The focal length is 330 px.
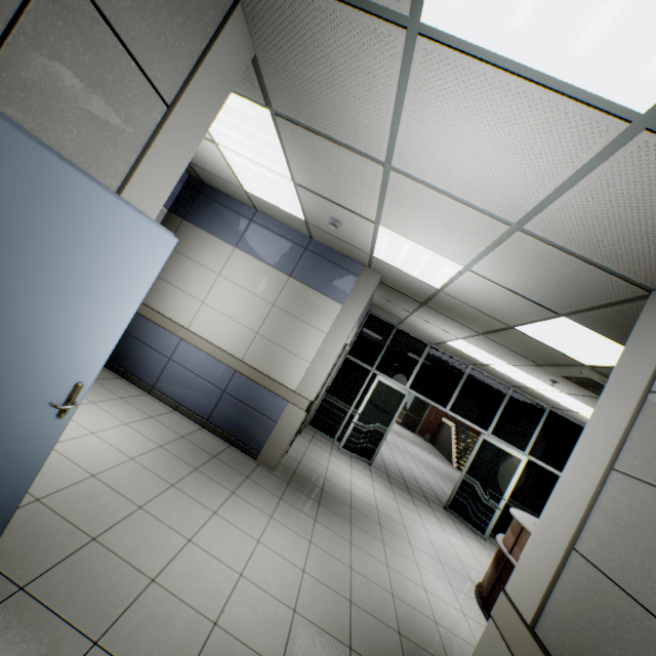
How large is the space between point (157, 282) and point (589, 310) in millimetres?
5511

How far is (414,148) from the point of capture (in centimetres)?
207

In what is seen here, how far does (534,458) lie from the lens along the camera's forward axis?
25.0 ft

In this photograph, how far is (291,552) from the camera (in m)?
3.22

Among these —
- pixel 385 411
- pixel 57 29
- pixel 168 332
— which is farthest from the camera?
pixel 385 411

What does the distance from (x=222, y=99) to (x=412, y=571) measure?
206 inches

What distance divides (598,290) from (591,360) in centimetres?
178

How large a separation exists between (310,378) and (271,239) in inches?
88.3

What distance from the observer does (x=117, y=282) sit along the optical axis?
5.68 ft

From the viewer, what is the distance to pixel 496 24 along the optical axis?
1234 mm

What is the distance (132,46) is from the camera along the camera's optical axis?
1.40m

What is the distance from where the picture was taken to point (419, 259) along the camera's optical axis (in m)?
3.67

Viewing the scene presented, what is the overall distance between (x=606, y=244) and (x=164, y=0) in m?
2.63

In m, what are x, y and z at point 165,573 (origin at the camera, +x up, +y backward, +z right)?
(-1.71, -2.29, -1.13)

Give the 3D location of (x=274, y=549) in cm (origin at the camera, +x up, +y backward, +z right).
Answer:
(-212, -313, -51)

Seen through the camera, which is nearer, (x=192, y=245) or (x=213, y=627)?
(x=213, y=627)

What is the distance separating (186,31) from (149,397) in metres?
4.58

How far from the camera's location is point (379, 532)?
4.69 metres

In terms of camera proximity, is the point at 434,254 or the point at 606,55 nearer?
the point at 606,55

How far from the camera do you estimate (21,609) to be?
1.67 meters

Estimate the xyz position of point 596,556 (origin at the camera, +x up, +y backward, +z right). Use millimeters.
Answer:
(-1156, -1662, 1358)

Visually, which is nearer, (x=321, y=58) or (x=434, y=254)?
(x=321, y=58)

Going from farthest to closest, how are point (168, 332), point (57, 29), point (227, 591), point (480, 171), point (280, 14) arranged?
point (168, 332) > point (227, 591) > point (480, 171) > point (280, 14) > point (57, 29)
